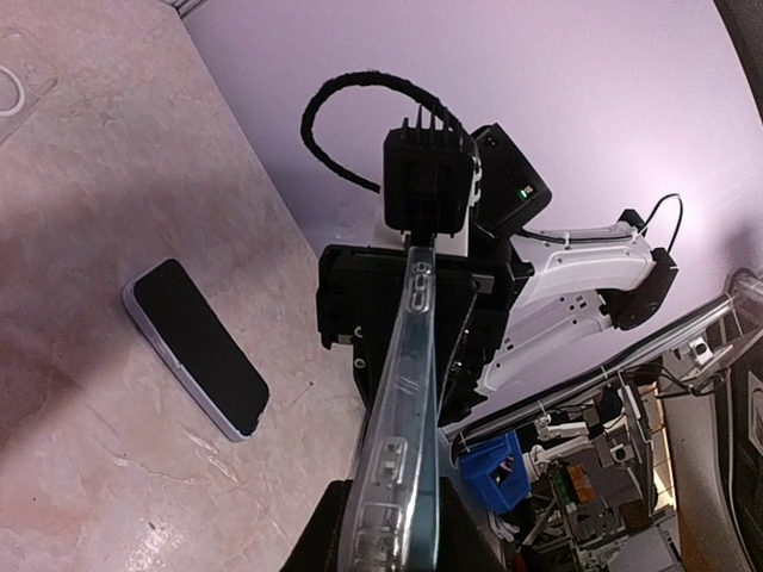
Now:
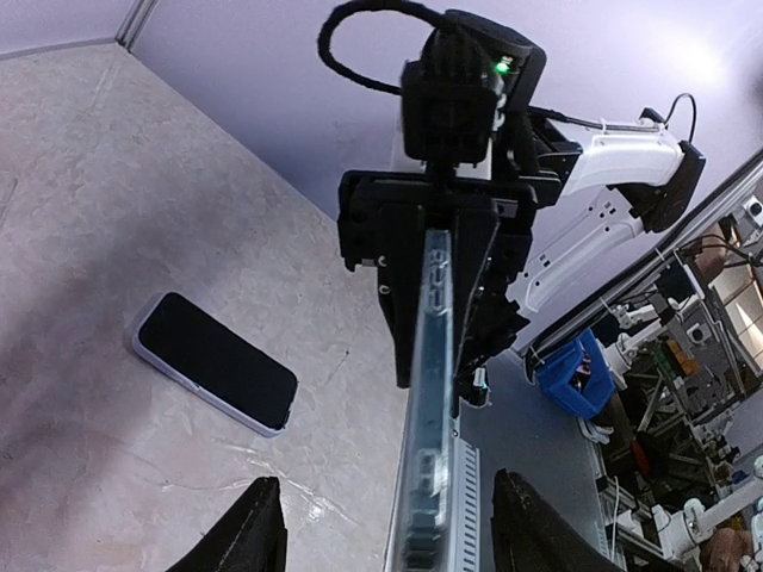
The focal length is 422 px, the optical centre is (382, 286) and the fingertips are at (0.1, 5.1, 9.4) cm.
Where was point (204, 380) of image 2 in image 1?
[186, 360]
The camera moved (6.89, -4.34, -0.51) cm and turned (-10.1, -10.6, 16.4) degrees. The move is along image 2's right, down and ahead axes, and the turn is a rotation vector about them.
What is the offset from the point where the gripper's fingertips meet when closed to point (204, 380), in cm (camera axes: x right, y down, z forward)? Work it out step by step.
Match in image 1: (186, 360)
Lens distortion: large, but it mostly cancels out here
Without the rotation = (186, 360) rotated by (10.1, 10.6, -16.4) degrees = (293, 321)
Shift in x = 293 − 204 = 89 px
Pixels from centre = 293 − 382 = -89 px
Depth = (focal length × move right − pixels from centre × move ahead) ÷ shift = (422 × 6.89 − (-89) × (-0.51)) ÷ 89 = (2907.58 − 45.39) ÷ 89 = 2862.19 ÷ 89 = 32.2 cm
Right of the camera ≈ -14.7 cm
Down from the camera ≈ 7.7 cm
From the fingertips = (right, down, depth) − fingertips = (-14.7, 7.7, 32.2) − (0.1, 5.1, 9.4) = (-14.8, 2.6, 22.8) cm
Would the fingertips close on that exact spot? no
